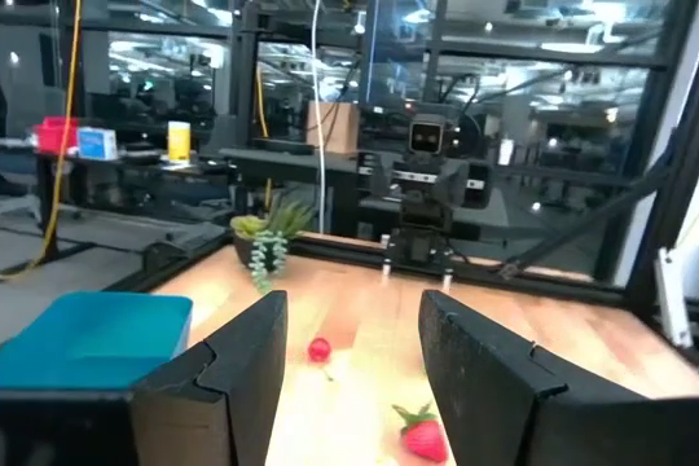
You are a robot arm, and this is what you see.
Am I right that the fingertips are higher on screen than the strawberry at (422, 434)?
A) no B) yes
B
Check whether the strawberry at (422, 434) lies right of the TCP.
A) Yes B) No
A
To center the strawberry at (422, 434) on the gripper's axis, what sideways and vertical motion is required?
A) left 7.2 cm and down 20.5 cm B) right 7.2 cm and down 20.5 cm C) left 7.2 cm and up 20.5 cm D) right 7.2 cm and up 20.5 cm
B
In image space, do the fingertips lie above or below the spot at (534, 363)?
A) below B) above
B
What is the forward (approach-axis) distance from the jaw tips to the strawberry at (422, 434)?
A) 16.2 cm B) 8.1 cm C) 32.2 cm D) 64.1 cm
A
